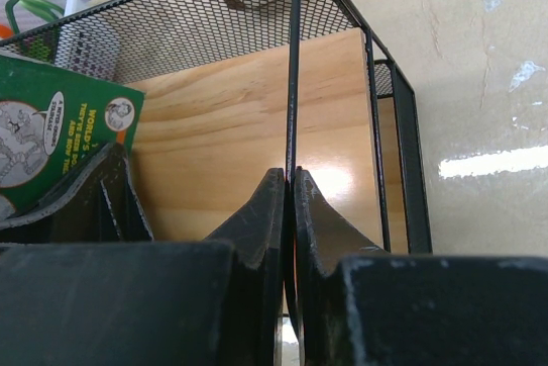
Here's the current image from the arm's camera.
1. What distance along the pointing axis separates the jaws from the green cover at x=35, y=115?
About 5.5cm.
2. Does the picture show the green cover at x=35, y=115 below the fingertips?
No.
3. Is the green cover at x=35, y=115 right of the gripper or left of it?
Left.
